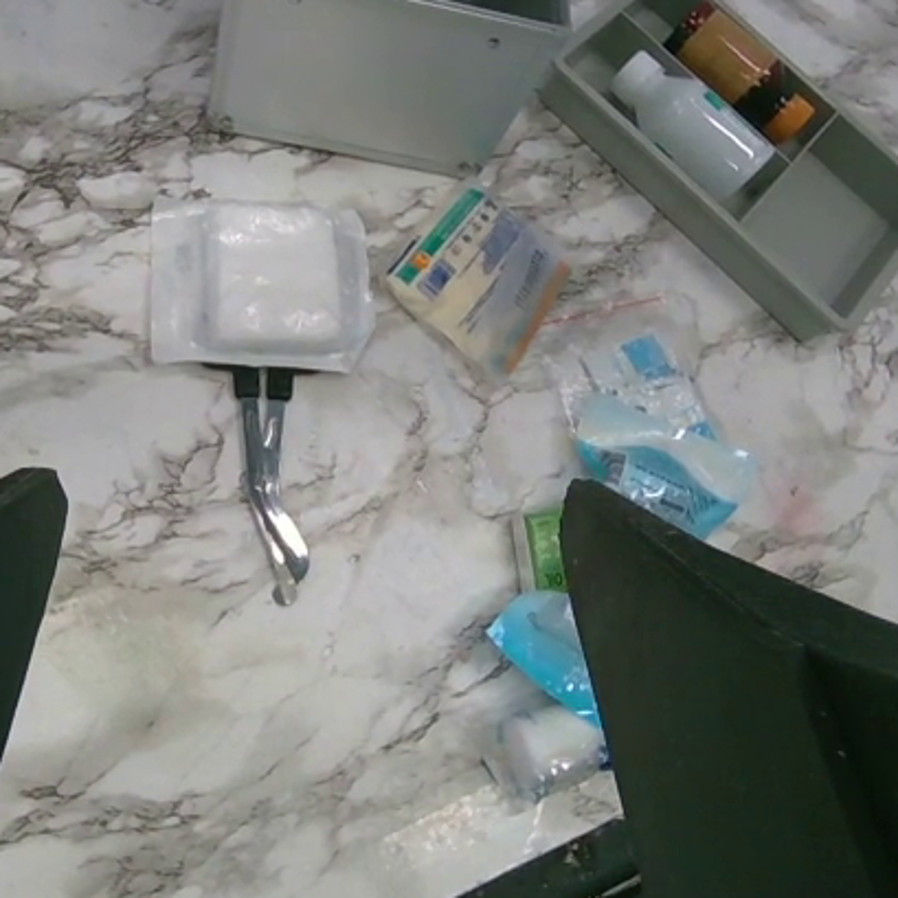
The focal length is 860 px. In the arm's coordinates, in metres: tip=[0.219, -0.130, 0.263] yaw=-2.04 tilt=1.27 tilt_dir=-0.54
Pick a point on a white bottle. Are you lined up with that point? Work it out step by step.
White bottle: at (681, 113)
Where the gripper would land if lowered vertically: (198, 648)
Offset right in the picture ≈ 0.258 m
Offset up in the picture ≈ 0.302 m
Picture right, in the arm's axes = (cos(yaw), sin(yaw)) = (cos(-2.04), sin(-2.04)) = (-0.452, -0.892)
Picture up, in the arm's axes = (-sin(yaw), cos(yaw)) = (0.892, -0.452)
Move = offset right × picture right + offset up × picture up = 0.258 × (-0.452, -0.892) + 0.302 × (0.892, -0.452) = (0.153, -0.367) m
Goal = tip + move = (0.219, -0.130) + (0.153, -0.367) = (0.372, -0.497) m
Length of the move = √(0.153² + (-0.367)²) = 0.398 m
Lined up (within 0.02 m)? 0.398 ≥ 0.02, so no
